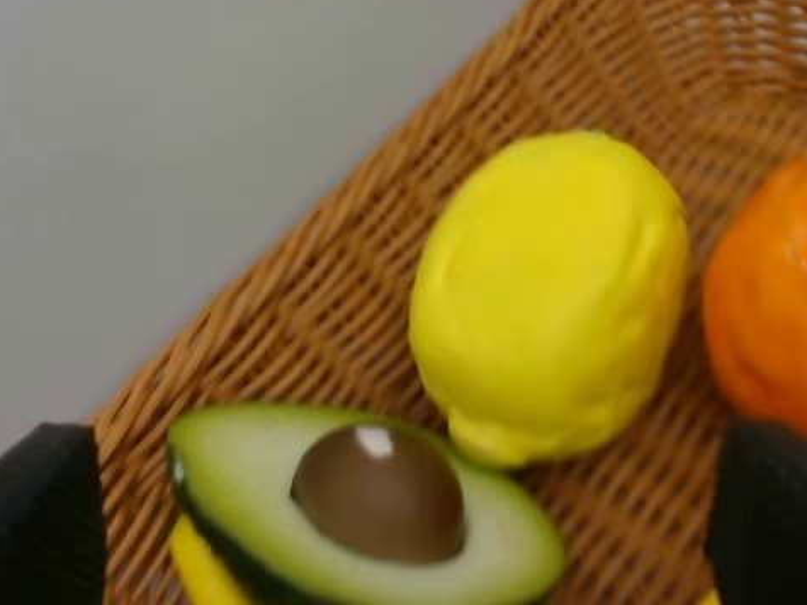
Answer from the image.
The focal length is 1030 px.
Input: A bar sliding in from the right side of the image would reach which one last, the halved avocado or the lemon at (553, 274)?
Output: the halved avocado
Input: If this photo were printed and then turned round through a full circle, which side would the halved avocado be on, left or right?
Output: left
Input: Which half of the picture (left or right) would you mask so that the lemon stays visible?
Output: left
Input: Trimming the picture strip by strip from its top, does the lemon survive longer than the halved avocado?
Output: no
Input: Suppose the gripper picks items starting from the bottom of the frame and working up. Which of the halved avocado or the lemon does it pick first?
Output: the halved avocado
